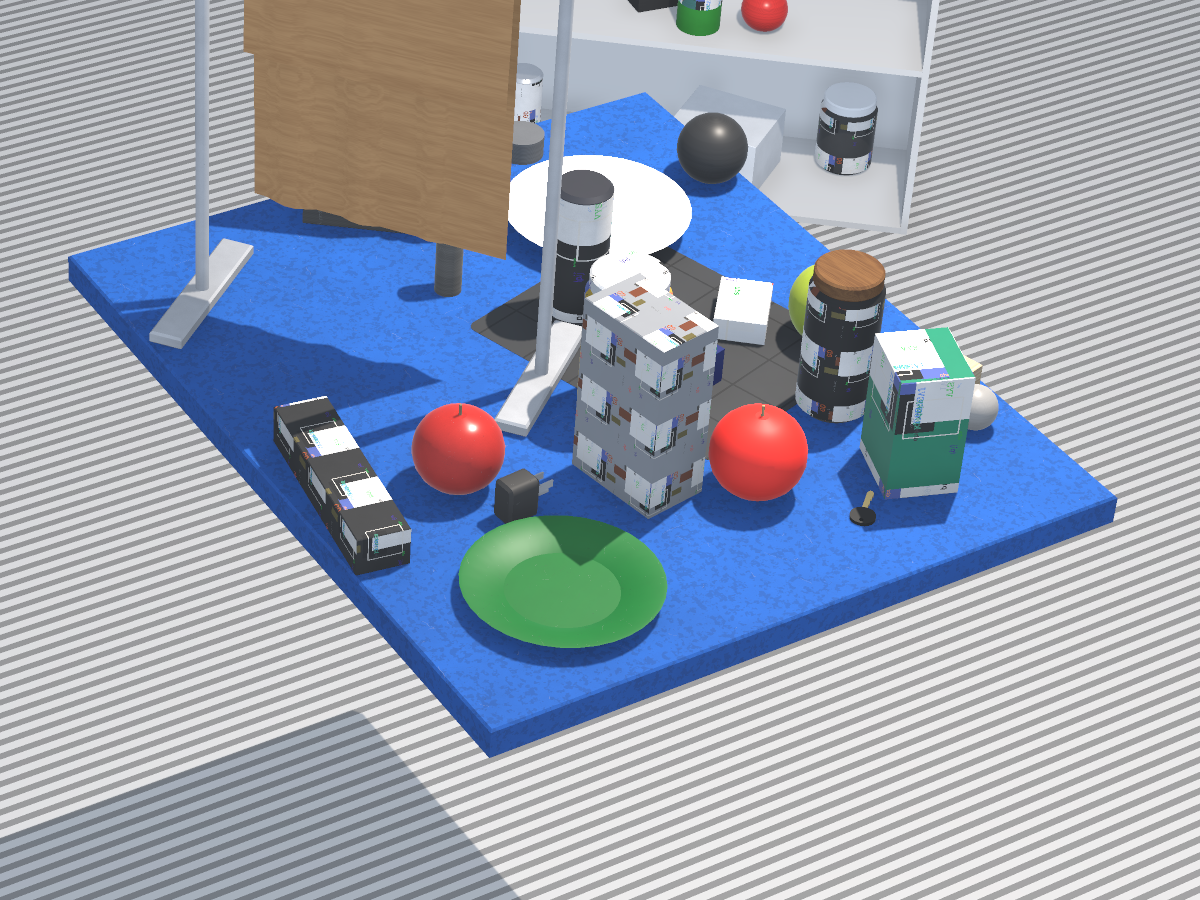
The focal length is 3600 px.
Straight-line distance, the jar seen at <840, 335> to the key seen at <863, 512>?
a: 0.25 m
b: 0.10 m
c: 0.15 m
c: 0.15 m
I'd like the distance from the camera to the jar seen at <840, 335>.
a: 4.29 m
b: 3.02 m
b: 3.02 m
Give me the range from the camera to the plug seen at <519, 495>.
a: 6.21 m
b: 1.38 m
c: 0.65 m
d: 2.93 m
d: 2.93 m
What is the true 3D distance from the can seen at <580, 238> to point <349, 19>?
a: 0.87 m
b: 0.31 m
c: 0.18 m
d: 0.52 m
b: 0.31 m
